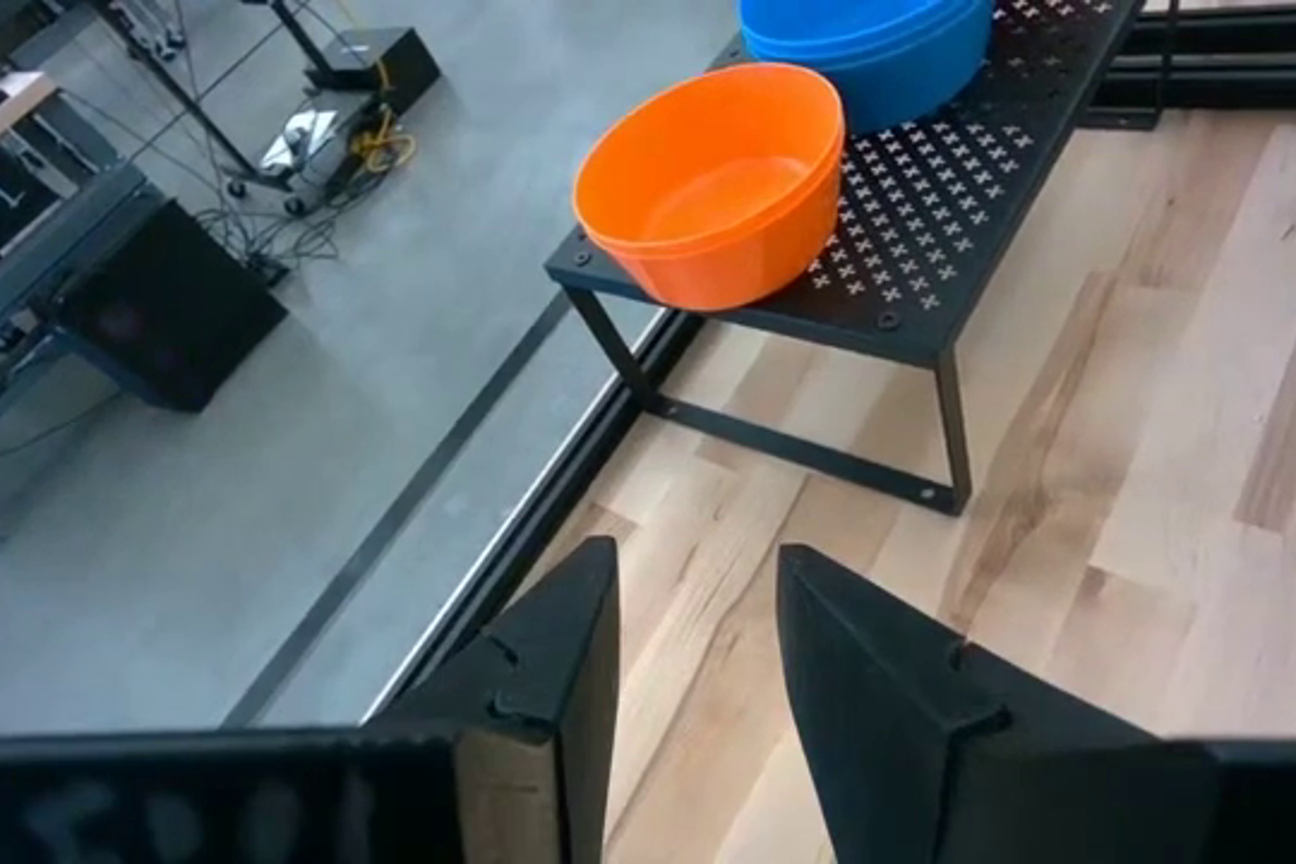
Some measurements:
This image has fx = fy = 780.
[request] answer left or right: which way must the blue bowl at (896,82) move to be horizontally centred in the image? Format: JSON
[reply] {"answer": "left"}
[request] Would a finger opening of 50 millimetres be too small for the orange bowl at (709,176)? Format: JSON
[reply] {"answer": true}
[request] Work out the camera-relative left/right, up/down and forward/back move that takes the orange bowl at (709,176) to the spot where the blue bowl at (896,82) is. Use mm. Roughly is fine. Use signs: + is right and up and forward. Format: JSON
[reply] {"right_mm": 80, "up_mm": 29, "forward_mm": -38}
